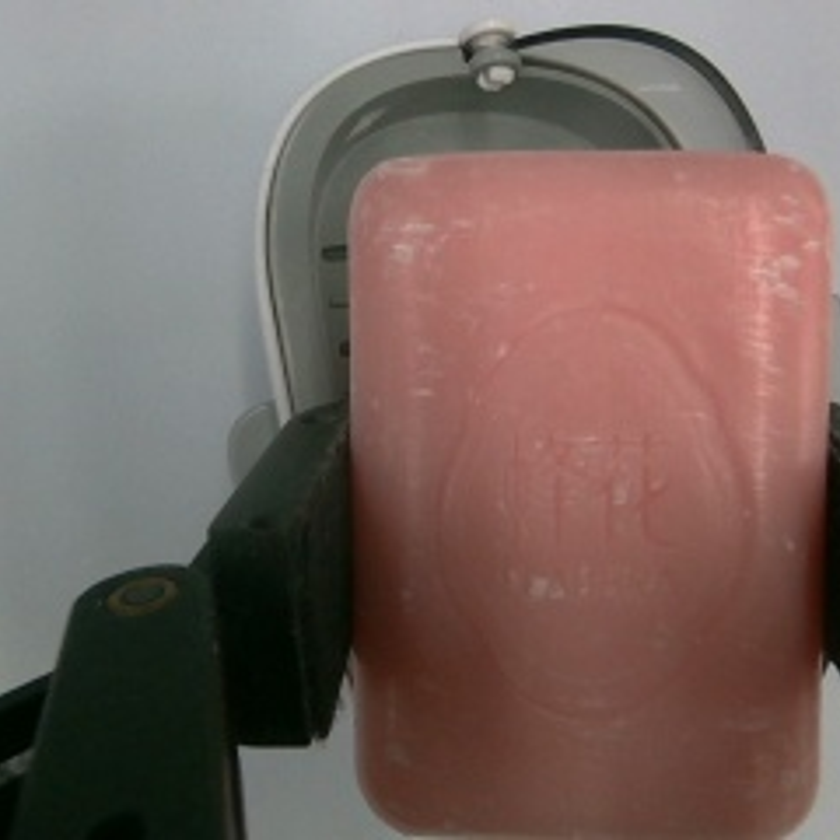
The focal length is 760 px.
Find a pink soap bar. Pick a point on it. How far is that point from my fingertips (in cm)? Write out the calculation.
Where the fingertips would meet: pixel (573, 463), depth: about 11.2 cm
Pink soap bar: pixel (589, 288), depth: about 7.8 cm
Ahead = object depth - fingertip depth = 7.8 - 11.2 = -3.4 cm
Right of the fingertips: about -0.1 cm
Down from the fingertips: about -2.0 cm
Total distance = sqrt(ahead^2 + right^2 + down^2) = sqrt((-3.4)^2 + (-0.1)^2 + (-2.0)^2) = 3.9 cm
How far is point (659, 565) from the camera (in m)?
0.080
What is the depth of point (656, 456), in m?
0.079
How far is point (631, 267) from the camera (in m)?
0.078
